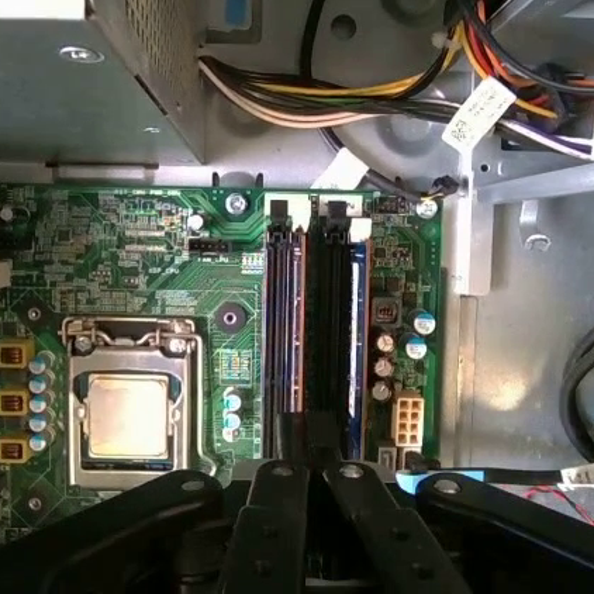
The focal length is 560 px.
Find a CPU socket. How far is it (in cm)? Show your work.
Position in the image: (134, 365)
Endpoints: (68, 403), (192, 403)
Span in pixels = 192 - 68 = 124 px
Actual span ≈ 4.7 cm
Depth = focal length * actual span / span in pixels = 560 * 4.7 / 124 = 21.2 cm
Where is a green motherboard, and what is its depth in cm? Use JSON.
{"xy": [11, 330], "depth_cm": 21.2}
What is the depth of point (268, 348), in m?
0.21
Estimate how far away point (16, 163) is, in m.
0.22
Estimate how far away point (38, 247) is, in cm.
21.1
